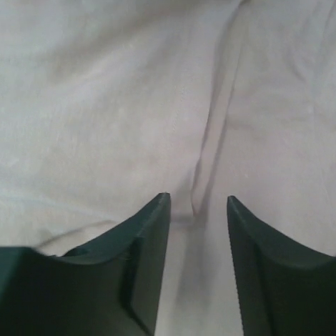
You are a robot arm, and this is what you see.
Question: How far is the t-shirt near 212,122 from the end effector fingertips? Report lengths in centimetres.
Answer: 6.1

